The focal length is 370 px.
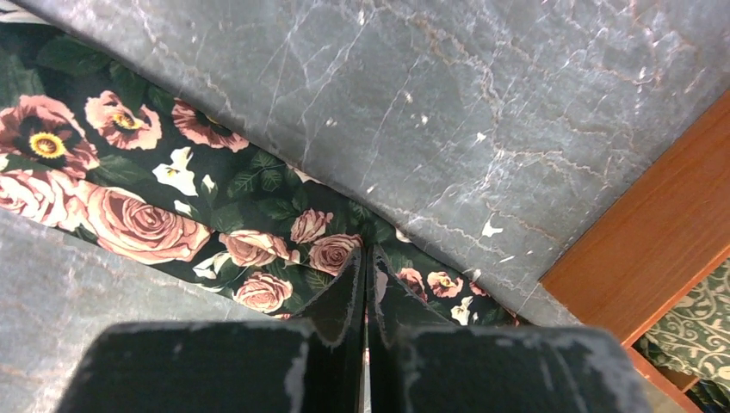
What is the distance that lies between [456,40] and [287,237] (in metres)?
0.091

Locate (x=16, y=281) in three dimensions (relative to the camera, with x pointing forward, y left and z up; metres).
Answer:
(0.118, 0.113, -0.024)

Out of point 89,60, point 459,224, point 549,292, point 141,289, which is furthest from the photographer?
point 549,292

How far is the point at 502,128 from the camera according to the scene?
0.147 meters

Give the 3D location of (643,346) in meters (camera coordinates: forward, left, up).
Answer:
(0.170, -0.126, -0.064)

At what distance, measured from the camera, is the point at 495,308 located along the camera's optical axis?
190 millimetres

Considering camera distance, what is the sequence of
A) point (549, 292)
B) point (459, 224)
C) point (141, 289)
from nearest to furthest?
1. point (141, 289)
2. point (459, 224)
3. point (549, 292)

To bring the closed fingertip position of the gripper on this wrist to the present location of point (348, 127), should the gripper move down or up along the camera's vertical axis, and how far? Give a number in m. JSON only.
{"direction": "up", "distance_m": 0.046}

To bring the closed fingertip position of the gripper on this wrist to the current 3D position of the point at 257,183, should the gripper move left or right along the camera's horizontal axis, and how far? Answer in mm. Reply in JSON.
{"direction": "left", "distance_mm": 36}

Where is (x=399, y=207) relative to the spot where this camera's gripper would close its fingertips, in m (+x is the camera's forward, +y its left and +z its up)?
(0.000, -0.013, 0.018)

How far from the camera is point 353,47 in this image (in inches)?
4.62

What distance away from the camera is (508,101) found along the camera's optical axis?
143 millimetres

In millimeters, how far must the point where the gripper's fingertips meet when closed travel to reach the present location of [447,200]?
40

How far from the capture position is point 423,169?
0.145m

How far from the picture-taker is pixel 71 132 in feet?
0.337

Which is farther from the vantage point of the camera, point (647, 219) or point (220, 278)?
point (647, 219)

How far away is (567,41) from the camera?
0.139 metres

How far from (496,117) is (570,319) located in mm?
147

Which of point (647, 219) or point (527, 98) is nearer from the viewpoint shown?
point (527, 98)

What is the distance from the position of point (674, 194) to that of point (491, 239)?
87 millimetres

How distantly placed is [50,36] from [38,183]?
0.041 meters

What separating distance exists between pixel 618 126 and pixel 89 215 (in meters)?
0.208

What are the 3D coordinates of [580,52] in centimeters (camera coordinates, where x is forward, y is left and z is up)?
(14.3, -8.1, 6.0)

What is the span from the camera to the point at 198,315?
144mm

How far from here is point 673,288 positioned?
0.151m

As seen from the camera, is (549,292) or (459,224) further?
(549,292)

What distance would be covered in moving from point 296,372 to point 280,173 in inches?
4.02
